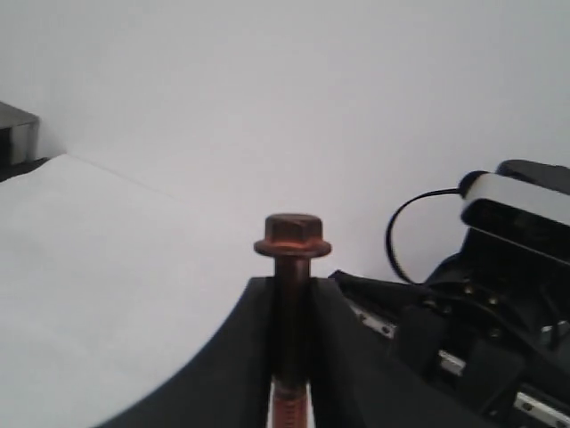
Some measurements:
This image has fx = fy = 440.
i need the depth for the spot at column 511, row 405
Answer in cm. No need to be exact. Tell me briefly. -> Close to 20 cm.
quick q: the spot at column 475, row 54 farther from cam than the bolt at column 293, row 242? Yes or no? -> yes
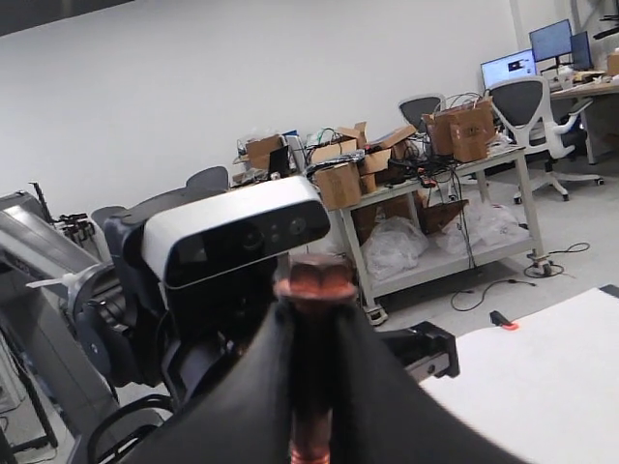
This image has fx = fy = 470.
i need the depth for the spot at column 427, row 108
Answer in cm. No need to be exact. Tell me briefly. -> Close to 405 cm.
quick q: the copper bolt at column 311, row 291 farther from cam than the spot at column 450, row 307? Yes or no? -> no
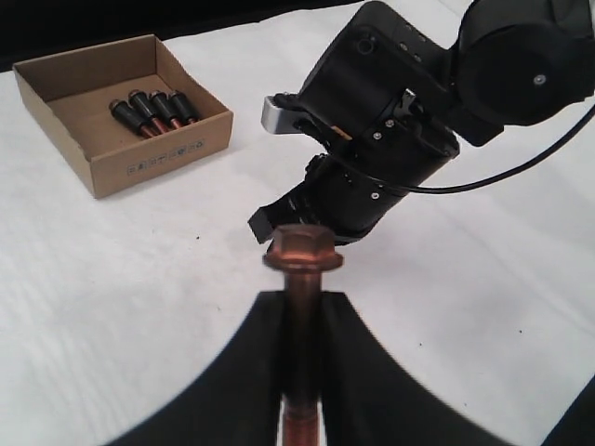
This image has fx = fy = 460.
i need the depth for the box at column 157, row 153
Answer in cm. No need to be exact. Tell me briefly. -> Close to 44 cm.
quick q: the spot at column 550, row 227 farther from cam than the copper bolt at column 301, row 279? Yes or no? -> yes
